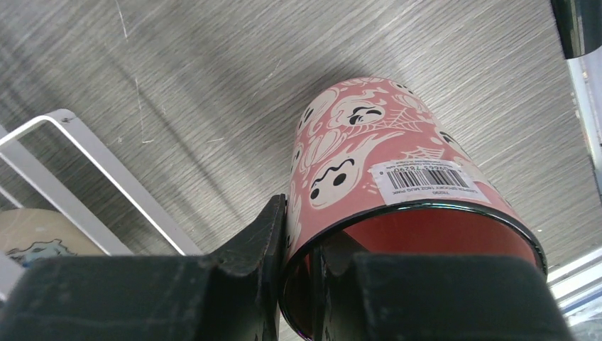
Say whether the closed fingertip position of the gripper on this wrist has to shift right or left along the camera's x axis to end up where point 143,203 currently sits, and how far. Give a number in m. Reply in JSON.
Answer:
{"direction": "left", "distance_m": 0.080}

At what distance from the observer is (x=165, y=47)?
19.5 cm

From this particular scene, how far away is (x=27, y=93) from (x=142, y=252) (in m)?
0.14

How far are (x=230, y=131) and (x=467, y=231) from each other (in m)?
0.16

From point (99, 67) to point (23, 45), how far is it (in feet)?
0.14

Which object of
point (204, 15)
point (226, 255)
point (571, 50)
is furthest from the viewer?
point (571, 50)

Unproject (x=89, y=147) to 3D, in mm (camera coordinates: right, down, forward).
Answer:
(-102, -11, 146)

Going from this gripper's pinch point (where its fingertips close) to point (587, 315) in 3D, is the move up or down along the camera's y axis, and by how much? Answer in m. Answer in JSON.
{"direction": "down", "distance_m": 0.140}

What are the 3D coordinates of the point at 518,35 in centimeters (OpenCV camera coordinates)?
(15.1, -9.5, 21.3)

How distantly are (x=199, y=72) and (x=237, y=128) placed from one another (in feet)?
0.15

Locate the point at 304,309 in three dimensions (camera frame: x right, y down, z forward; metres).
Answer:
(0.001, 0.051, 0.113)

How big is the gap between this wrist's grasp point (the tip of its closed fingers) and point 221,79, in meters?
0.11

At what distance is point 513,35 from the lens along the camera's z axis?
213 mm

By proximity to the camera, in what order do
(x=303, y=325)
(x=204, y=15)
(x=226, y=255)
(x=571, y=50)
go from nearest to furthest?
(x=226, y=255), (x=303, y=325), (x=204, y=15), (x=571, y=50)

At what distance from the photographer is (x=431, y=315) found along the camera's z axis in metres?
0.03

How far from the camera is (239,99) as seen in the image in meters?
0.21

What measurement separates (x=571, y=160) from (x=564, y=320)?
30.5 cm

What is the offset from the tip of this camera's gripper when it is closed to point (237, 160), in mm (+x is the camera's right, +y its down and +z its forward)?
(-46, -25, 79)

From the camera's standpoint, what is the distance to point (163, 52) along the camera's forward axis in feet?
0.64

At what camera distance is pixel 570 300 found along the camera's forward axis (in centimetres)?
32.3

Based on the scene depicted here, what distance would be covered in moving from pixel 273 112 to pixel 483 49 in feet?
0.51

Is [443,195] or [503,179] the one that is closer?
[443,195]

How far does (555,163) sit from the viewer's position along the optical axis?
25.8cm

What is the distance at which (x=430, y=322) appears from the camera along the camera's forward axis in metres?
0.03

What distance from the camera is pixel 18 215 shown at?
17.4cm

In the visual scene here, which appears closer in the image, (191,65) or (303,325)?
(303,325)

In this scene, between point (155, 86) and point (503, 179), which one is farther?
point (503, 179)
